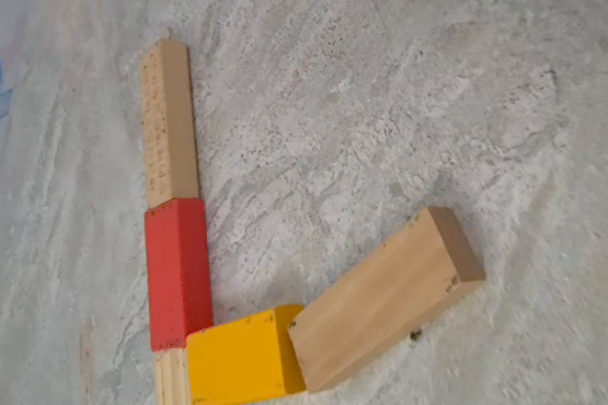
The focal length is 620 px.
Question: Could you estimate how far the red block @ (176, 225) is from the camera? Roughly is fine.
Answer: 28 cm

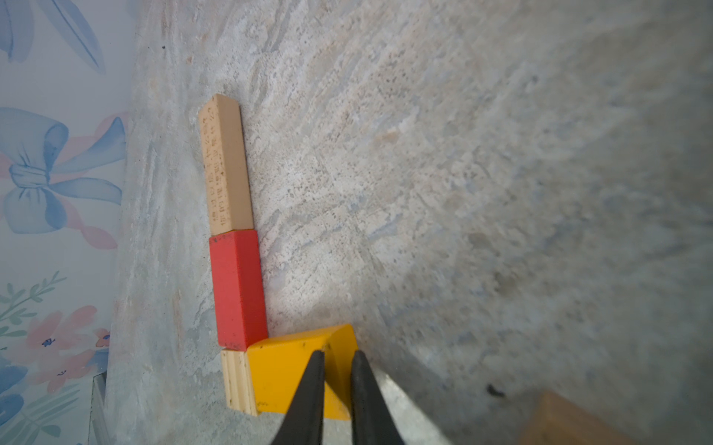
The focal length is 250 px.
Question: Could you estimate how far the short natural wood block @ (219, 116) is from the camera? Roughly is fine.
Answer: 14 cm

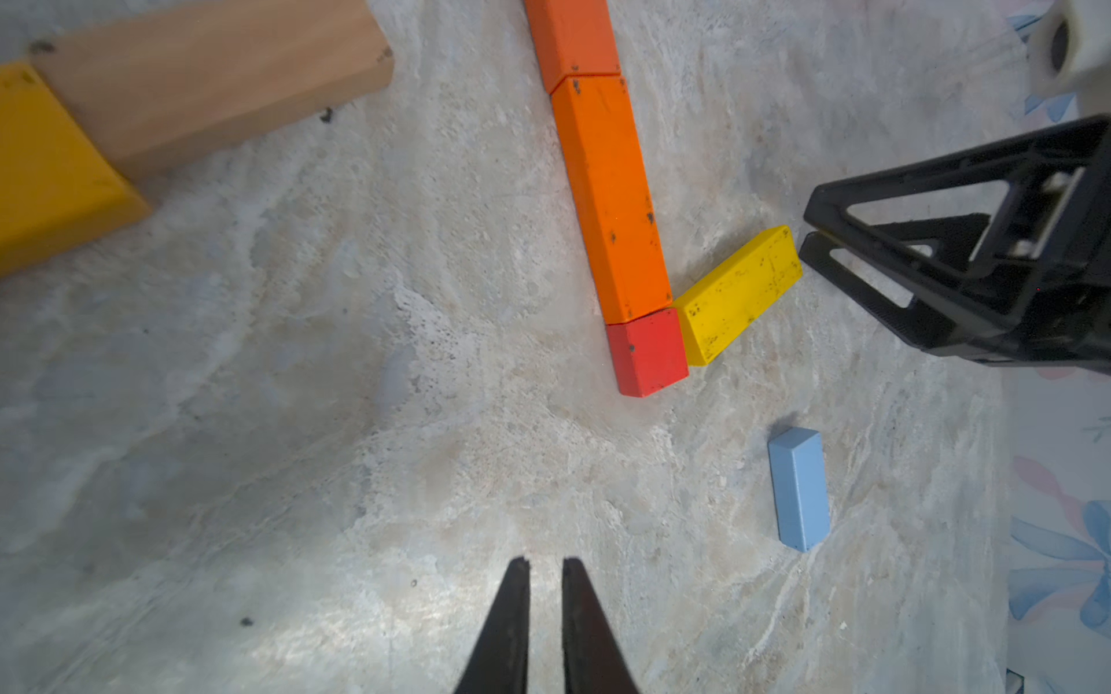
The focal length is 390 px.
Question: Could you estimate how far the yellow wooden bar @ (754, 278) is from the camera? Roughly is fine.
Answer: 20 cm

